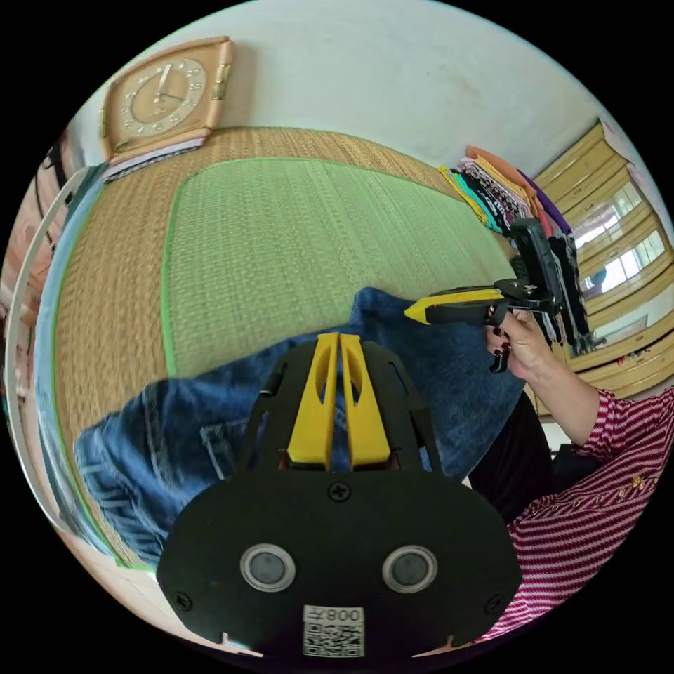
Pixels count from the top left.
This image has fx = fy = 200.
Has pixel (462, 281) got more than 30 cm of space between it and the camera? Yes.
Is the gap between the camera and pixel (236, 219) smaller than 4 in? No.
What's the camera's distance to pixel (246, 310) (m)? 0.224 m.
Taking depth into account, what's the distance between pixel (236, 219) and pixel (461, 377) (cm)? 46.9 cm.
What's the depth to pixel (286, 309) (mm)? 243 mm.
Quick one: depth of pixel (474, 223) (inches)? 23.9 in.
